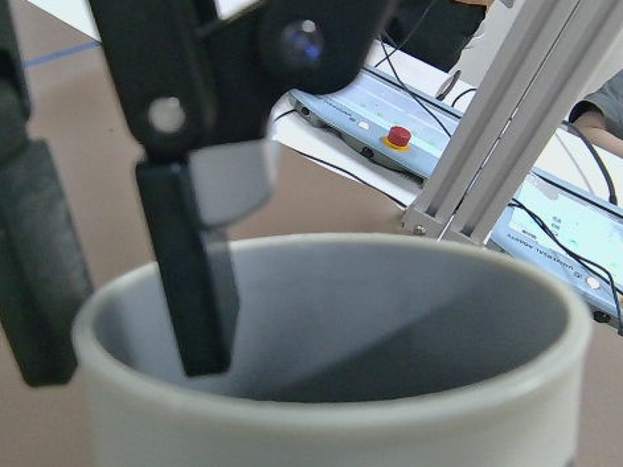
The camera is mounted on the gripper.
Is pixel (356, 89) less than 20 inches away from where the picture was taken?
no
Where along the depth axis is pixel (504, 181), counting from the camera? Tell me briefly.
From the lens, pixel (504, 181) is about 18.5 inches away.
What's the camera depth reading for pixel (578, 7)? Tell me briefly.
From where the picture was taken, pixel (578, 7) is about 15.6 inches away.
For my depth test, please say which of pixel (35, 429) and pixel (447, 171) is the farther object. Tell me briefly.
Of the two, pixel (35, 429) and pixel (447, 171), the farther is pixel (447, 171).
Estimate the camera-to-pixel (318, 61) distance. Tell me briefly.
The estimated depth of pixel (318, 61) from the camera is 3.4 inches.
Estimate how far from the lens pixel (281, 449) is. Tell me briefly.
From the viewpoint of this photo, pixel (281, 449) is 2.9 inches away.
